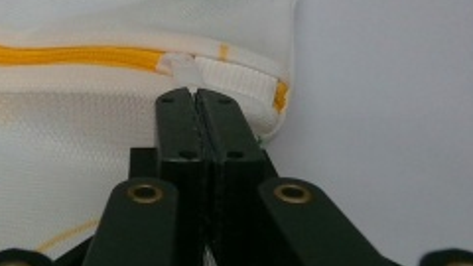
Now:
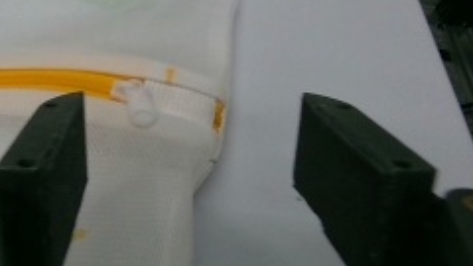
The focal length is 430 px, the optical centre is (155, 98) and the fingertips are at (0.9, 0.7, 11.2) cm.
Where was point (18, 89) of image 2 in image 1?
[62, 66]
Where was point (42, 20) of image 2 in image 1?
[90, 2]
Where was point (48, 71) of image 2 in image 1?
[93, 49]
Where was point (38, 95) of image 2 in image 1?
[83, 71]
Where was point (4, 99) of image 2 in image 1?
[47, 76]
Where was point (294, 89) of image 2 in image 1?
[364, 90]
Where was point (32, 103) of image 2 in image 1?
[76, 80]
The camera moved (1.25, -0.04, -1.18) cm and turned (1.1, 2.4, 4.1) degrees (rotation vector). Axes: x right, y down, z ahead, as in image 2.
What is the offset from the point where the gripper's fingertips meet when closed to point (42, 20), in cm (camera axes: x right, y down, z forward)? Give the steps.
Match in image 1: (90, 2)
Lens distortion: small
Corrected for the turn = (90, 2) rotated by (-1.1, -2.4, -4.1) degrees = (65, 15)
Parallax in x = 65 − 42 = 23 px
Pixels from centre = 65 − 155 = -90 px
Depth = (focal length × move right − pixels from centre × move ahead) / parallax = (430 × 1.25 − (-90) × (-1.18)) / 23 = (537.5 − 106.2) / 23 = 431.3 / 23 = 18.8 cm
Right of the camera = (x − centre x) × depth / focal length = (42 − 155) × 18.8 / 430 = -4.9 cm
Down from the camera = (y − centre y) × depth / focal length = (20 − 98) × 18.8 / 430 = -3.4 cm
From the fingertips = (right, down, depth) − fingertips = (-4.9, -3.4, 18.8) − (0.9, 0.7, 11.2) = (-5.8, -4.1, 7.6) cm
Between the fingers? no
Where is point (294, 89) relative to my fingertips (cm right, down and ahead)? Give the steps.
Match in image 1: (364, 90)
Lens distortion: small
Corrected for the turn = (364, 90) rotated by (-1.1, -2.4, -4.1) degrees = (341, 84)
Parallax in x = 341 − 294 = 47 px
Pixels from centre = 341 − 155 = 186 px
Depth = (focal length × move right − pixels from centre × move ahead) / parallax = (430 × 1.25 − 186 × (-1.18)) / 47 = (537.5 − (-219.48)) / 47 = 756.98 / 47 = 16.1 cm
Right of the camera = (x − centre x) × depth / focal length = (294 − 155) × 16.1 / 430 = 5.2 cm
Down from the camera = (y − centre y) × depth / focal length = (89 − 98) × 16.1 / 430 = -0.3 cm
From the fingertips = (right, down, depth) − fingertips = (5.2, -0.3, 16.1) − (0.9, 0.7, 11.2) = (4.3, -1.0, 4.9) cm
Between the fingers? no
